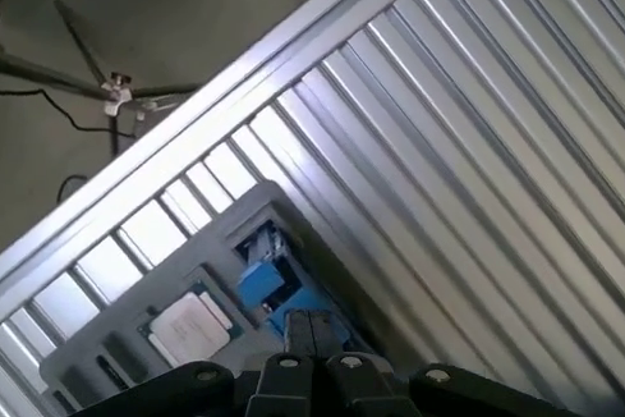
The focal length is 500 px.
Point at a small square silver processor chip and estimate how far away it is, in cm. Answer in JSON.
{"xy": [191, 325], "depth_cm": 31.9}
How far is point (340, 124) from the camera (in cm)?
34.0
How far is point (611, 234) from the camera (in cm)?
34.1
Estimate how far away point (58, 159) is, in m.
1.167
